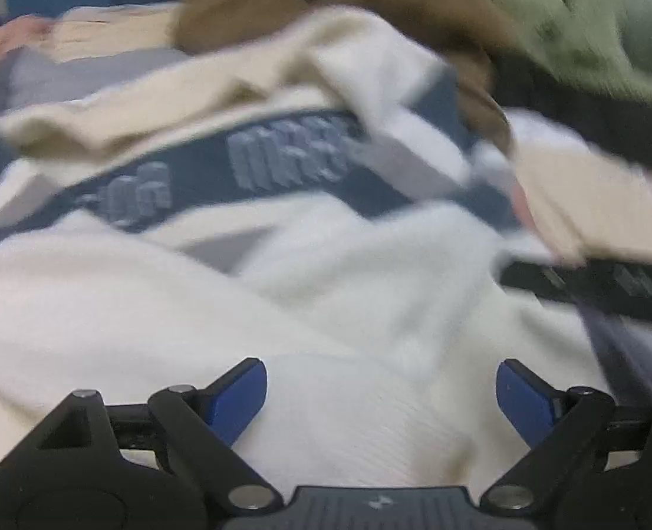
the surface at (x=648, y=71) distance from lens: 53 cm
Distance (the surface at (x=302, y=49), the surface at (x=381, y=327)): 28 cm
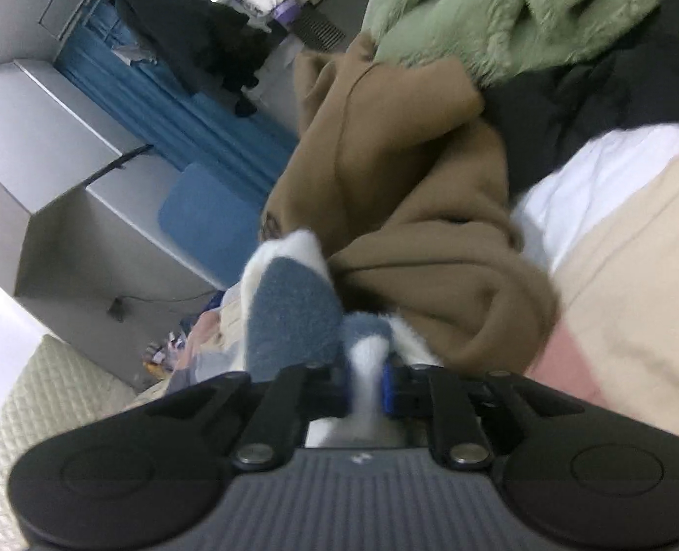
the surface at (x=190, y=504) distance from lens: 4 cm
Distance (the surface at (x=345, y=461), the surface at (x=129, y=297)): 194 cm
